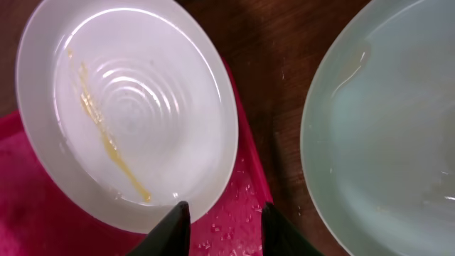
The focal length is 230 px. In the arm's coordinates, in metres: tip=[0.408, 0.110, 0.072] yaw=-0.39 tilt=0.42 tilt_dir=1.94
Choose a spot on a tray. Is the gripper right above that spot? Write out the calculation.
Tray: pixel (47, 227)
Where the gripper would land: (255, 164)
Offset right in the image ≈ -0.235 m
Offset up in the image ≈ -0.099 m
Image right, in the arm's axes = (cos(yaw), sin(yaw)) = (cos(-0.39), sin(-0.39)) = (0.925, -0.380)
Image up, in the arm's axes = (-sin(yaw), cos(yaw)) = (0.380, 0.925)
Move = offset right × image right + offset up × image up = -0.235 × (0.925, -0.380) + (-0.099) × (0.380, 0.925) = (-0.255, -0.002) m
Goal = tip + move = (0.408, 0.110) + (-0.255, -0.002) = (0.153, 0.108) m
Distance to move = √((-0.255)² + (-0.002)²) = 0.255 m
Lined up (within 0.02 m)? 0.255 ≥ 0.02, so no
